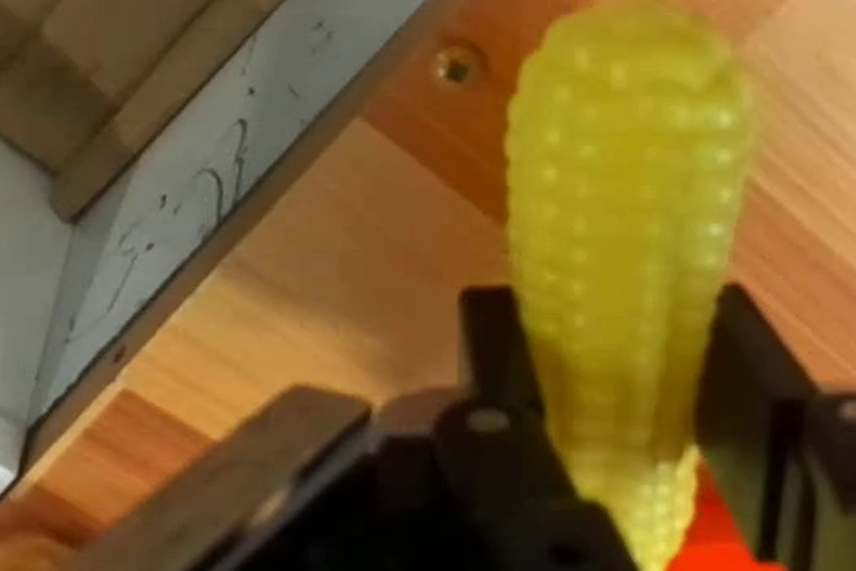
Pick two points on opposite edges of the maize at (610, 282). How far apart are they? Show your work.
Actual span: about 2.7 cm
Edge pixels: (510, 265), (717, 302)
Span in pixels = sqrt((717 - 510)^2 + (302 - 265)^2) = 210 px
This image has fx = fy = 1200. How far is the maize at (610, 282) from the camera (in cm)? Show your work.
Depth = focal length * actual span / span in pixels = 1200 * 2.7 / 210 = 15.4 cm
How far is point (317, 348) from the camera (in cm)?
19.2
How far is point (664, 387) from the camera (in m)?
0.15
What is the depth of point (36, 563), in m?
0.18
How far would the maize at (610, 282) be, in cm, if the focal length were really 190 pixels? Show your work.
Depth = focal length * actual span / span in pixels = 190 * 2.7 / 210 = 2.4 cm
